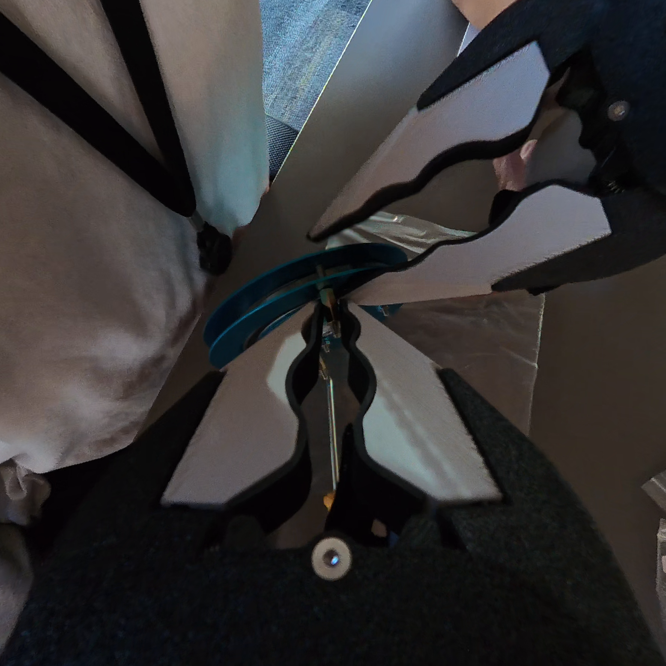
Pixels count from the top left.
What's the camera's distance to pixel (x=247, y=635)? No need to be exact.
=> 0.04 meters
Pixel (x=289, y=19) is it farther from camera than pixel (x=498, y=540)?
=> yep
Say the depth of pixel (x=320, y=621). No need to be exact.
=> 0.04 meters
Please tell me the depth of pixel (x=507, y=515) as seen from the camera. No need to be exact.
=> 0.06 meters
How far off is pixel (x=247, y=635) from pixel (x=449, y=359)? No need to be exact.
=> 0.23 meters
